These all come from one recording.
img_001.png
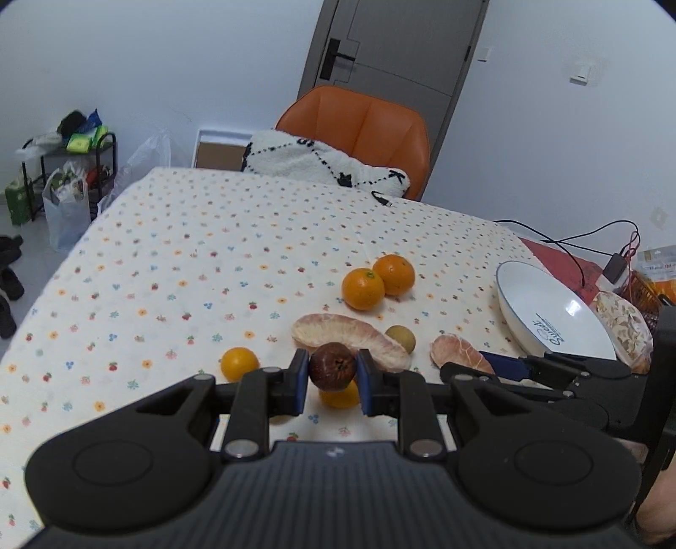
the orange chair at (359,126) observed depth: 918 mm
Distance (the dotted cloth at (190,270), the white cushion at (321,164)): 652 mm
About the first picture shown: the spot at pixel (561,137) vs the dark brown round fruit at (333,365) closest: The dark brown round fruit at (333,365)
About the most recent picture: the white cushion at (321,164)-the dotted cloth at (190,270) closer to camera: The dotted cloth
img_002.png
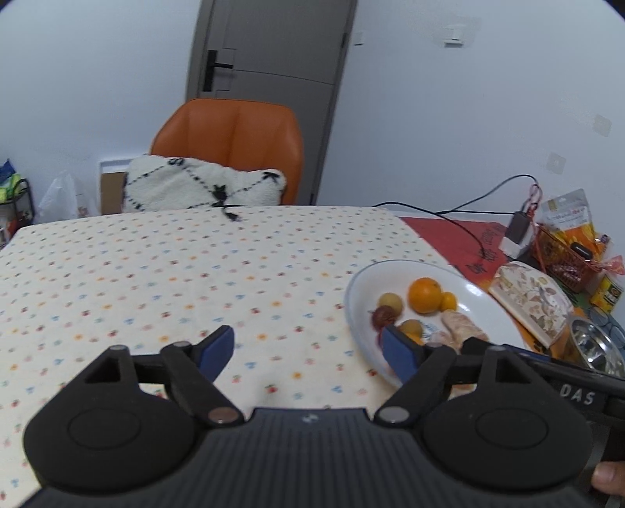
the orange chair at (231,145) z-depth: 852 mm
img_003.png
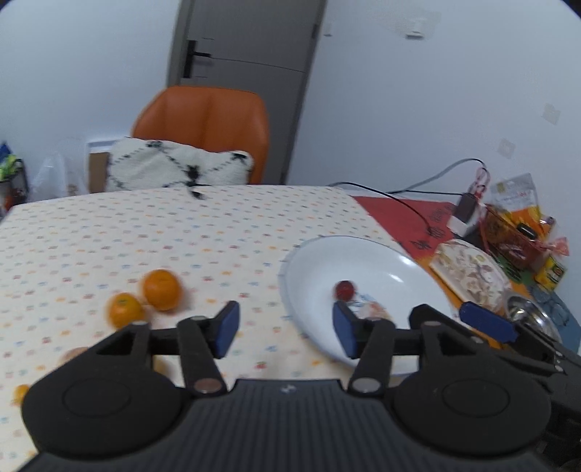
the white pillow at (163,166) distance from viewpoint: 735 mm
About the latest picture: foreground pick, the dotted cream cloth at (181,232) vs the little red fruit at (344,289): The little red fruit
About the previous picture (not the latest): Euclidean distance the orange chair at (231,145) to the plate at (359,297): 757 mm
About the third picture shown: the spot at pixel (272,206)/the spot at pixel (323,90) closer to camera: The spot at pixel (272,206)
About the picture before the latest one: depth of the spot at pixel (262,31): 1212 mm
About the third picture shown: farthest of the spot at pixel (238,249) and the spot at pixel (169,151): The spot at pixel (169,151)
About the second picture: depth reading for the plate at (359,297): 286 mm
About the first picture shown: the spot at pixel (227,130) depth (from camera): 1498 mm
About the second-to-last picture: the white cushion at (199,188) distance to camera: 743 mm
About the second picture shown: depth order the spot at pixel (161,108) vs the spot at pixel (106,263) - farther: The spot at pixel (161,108)
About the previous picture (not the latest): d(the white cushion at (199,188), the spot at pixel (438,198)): 862 mm
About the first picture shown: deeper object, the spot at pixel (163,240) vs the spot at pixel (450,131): The spot at pixel (450,131)
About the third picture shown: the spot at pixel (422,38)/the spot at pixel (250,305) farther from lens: The spot at pixel (422,38)
